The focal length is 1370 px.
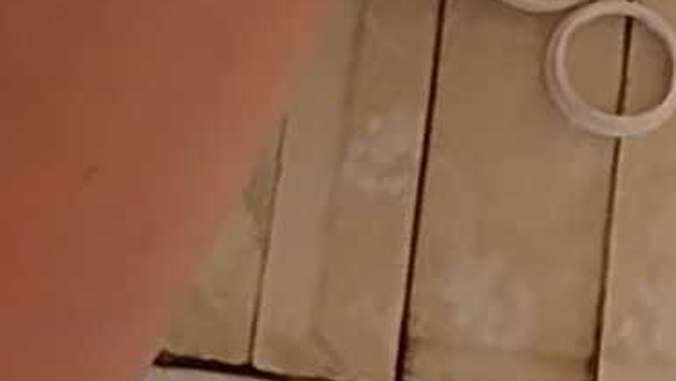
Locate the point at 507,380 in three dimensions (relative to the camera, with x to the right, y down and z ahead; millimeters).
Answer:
(83, 93, 680)

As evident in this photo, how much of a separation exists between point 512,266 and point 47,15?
0.508 metres

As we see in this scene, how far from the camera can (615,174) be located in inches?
27.29

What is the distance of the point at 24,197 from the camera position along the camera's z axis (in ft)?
0.693

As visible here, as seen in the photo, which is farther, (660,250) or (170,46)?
(660,250)

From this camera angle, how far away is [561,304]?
68.3cm

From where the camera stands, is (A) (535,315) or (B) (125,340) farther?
(A) (535,315)

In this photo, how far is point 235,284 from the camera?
0.688m

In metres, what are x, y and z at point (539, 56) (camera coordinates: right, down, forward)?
(0.104, -0.069, 0.701)

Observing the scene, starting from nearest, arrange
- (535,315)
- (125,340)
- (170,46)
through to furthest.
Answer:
1. (170,46)
2. (125,340)
3. (535,315)

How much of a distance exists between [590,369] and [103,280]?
1.592 ft

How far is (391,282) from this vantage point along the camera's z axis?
68.9cm

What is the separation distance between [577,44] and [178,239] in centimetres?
49.9

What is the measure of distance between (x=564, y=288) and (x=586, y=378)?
1.77 inches

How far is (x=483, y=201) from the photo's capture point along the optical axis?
693 millimetres

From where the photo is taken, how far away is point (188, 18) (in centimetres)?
20.3

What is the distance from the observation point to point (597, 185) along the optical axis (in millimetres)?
692

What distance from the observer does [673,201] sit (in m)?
0.689

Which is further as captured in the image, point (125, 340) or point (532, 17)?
point (532, 17)

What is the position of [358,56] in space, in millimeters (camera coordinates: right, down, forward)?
(11, -69, 702)

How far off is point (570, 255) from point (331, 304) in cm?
12.2

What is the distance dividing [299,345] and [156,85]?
48.8 cm

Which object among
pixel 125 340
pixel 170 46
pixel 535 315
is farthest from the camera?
pixel 535 315
